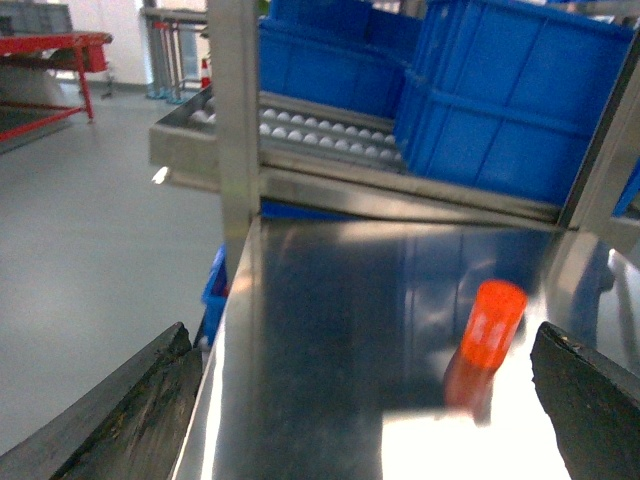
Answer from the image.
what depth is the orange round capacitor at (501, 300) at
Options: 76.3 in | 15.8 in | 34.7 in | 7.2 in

15.8 in

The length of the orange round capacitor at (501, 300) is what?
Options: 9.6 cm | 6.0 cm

9.6 cm

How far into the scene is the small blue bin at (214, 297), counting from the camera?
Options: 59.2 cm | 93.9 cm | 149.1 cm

93.9 cm

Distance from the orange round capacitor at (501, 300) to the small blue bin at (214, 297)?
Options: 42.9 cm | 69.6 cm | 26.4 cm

69.6 cm

